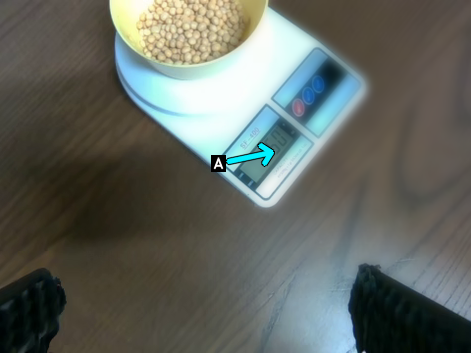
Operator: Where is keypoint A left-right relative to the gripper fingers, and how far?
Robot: Right by 5.5 cm
